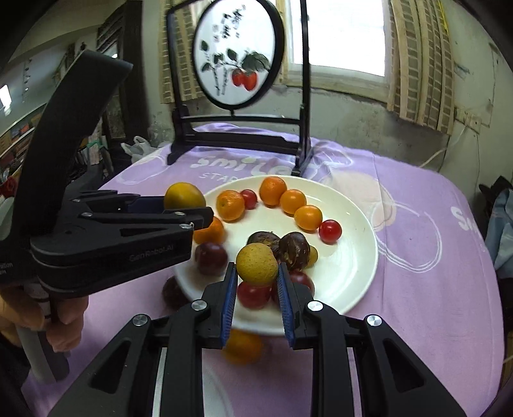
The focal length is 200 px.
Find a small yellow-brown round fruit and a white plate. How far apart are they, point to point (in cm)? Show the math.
Small yellow-brown round fruit: pixel (257, 265), depth ~ 10.8 cm
White plate: pixel (344, 269), depth ~ 21.4 cm
Gap across the image ~ 11.0 cm
Depth gap = 21.4 - 10.8 = 10.6 cm
Total distance = sqrt(gap across the image**2 + depth gap**2) = sqrt(11.0**2 + 10.6**2) = 15.3 cm
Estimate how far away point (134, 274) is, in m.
0.070
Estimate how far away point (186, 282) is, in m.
0.187
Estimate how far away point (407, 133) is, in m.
0.696
